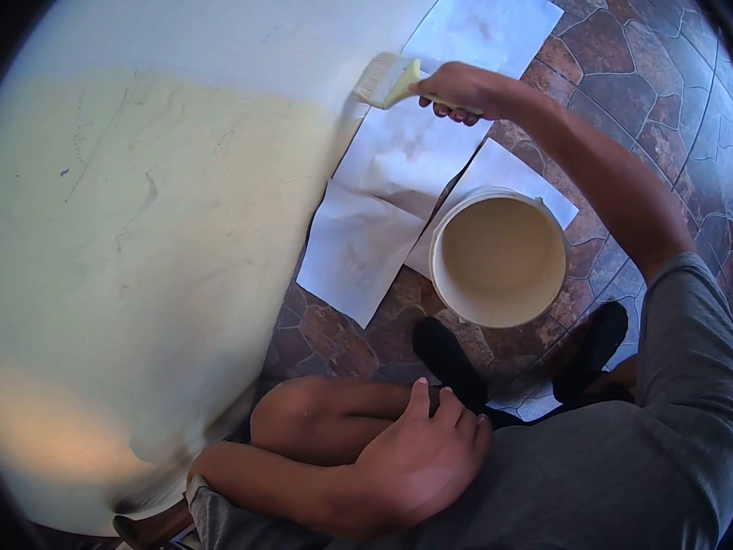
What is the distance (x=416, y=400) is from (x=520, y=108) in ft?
0.993

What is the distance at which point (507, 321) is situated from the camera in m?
0.346

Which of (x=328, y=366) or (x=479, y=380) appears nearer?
(x=479, y=380)

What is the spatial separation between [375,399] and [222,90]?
38.1 centimetres

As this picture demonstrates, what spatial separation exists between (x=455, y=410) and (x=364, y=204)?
0.422 m

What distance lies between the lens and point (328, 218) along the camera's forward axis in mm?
583

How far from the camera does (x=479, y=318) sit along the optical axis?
0.358 meters

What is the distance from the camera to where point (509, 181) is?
0.427 meters

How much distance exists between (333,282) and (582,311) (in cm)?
55.5

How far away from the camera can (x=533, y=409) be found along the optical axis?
568 mm

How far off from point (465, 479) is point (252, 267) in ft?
1.595

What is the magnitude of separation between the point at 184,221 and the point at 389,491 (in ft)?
1.113

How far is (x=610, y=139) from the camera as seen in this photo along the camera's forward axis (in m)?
0.161

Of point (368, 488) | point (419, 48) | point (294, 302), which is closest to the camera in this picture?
point (368, 488)

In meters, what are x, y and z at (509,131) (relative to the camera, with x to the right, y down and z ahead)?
(0.248, -0.255, 0.402)

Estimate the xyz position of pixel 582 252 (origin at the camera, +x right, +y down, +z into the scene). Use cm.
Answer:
(40.1, -4.4, 41.0)

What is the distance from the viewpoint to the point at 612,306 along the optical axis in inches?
15.96

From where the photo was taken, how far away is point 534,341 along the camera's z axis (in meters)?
0.510

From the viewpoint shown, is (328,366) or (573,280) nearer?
(573,280)

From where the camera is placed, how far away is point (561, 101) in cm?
33.1

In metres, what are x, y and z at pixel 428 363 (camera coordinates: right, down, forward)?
(0.143, 0.208, 0.627)

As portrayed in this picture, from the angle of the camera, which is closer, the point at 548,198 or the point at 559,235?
the point at 559,235

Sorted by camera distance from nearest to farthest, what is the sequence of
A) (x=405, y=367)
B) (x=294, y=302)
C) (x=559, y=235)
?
(x=559, y=235), (x=405, y=367), (x=294, y=302)
